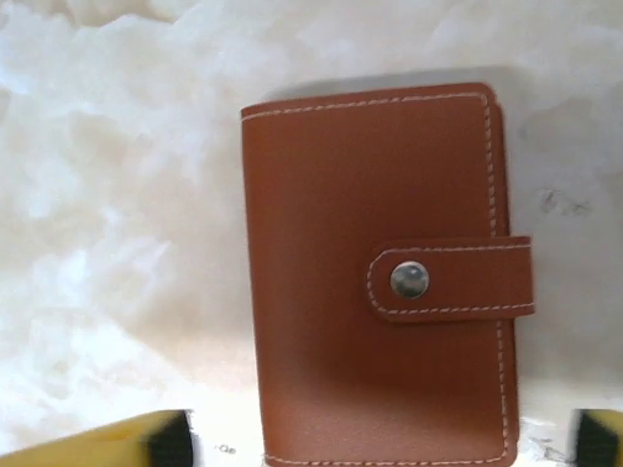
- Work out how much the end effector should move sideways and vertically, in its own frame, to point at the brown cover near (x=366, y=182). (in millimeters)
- 5 mm left, then 32 mm up.
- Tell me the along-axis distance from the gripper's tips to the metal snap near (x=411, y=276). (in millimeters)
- 43 mm.
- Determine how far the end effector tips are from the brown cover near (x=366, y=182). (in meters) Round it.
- 0.06 m.
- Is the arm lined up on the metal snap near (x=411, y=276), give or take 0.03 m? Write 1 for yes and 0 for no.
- 1
